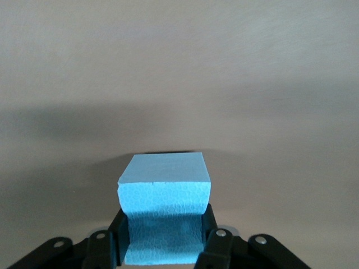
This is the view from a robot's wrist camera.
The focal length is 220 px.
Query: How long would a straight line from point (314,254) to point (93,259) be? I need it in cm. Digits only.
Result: 24.7
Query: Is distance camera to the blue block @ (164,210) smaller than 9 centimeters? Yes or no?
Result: no
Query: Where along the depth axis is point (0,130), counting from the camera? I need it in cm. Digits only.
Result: 18.9
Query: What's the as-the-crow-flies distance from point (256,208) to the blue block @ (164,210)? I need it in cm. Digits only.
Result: 12.0
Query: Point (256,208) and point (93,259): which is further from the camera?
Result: point (256,208)
